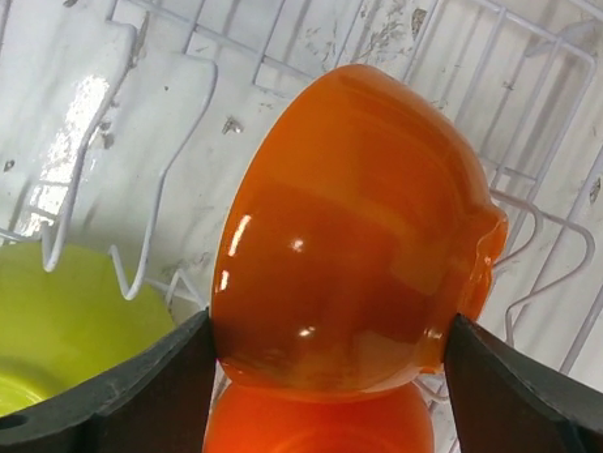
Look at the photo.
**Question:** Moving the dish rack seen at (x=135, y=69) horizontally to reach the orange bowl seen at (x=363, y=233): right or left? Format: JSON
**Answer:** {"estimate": "right"}

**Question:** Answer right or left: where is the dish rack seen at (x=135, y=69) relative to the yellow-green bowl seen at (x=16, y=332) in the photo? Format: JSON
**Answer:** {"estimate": "right"}

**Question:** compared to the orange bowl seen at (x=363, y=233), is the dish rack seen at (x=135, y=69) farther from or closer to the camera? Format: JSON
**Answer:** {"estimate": "farther"}

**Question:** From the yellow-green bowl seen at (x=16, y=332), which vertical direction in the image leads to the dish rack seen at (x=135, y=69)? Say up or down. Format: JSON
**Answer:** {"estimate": "up"}

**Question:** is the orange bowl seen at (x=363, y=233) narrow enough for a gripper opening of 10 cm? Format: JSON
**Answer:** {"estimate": true}

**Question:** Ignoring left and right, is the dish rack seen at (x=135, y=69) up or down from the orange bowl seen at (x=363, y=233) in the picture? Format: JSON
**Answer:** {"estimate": "up"}

